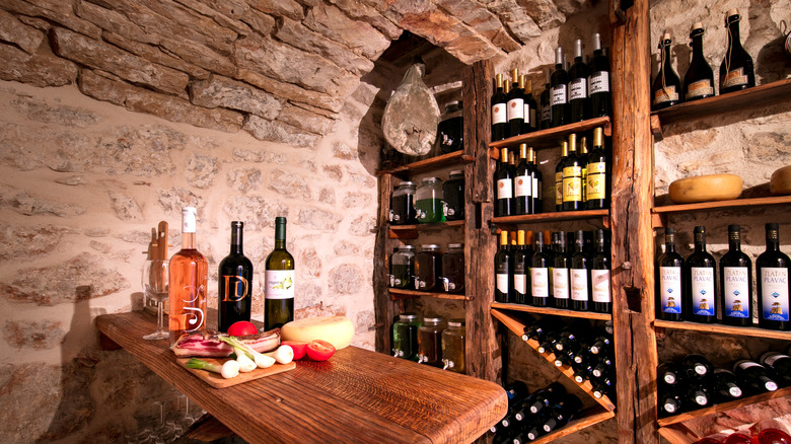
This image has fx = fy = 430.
What distance is there between the point at (x=738, y=89) and the wine glass at (x=156, y=292)? A rough figure will do. Answer: 194cm
The wine glass at (x=156, y=292) or the wooden shelf plank at (x=550, y=357), farther from camera? Answer: the wooden shelf plank
distance from the dark wine bottle at (x=279, y=281) to the wooden shelf plank at (x=550, y=357)? A rough figure will do. Answer: 115cm
Depth of the point at (x=738, y=89) from the viewer? A rough figure will do. Answer: 147cm
From the camera's point of view, how much farther is the point at (x=594, y=303) than the wine bottle at (x=188, y=282)? A rough figure will do. Answer: 62cm
dist the wine bottle at (x=188, y=282) to the point at (x=207, y=96)? A rough figure will do. Answer: 97cm
Estimate depth: the dark wine bottle at (x=279, y=281). A rough figure will do. Answer: 114cm
depth of the point at (x=102, y=364)
A rough figure will do. Answer: 150cm
